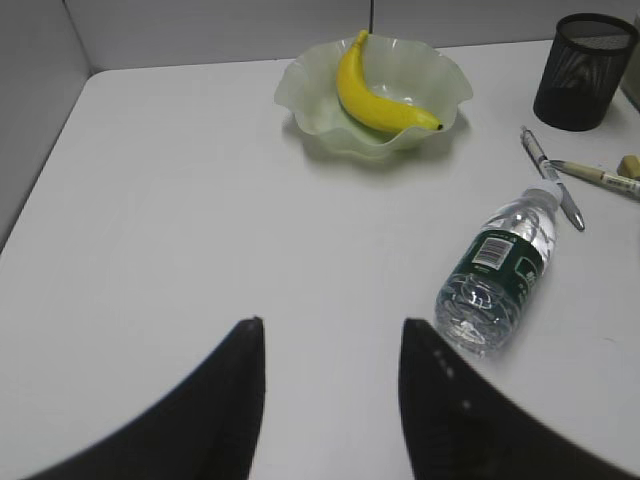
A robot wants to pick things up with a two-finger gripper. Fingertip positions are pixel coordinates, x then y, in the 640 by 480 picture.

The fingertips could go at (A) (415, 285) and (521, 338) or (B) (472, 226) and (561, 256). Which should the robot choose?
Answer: B

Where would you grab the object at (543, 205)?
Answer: [[468, 228], [561, 269]]

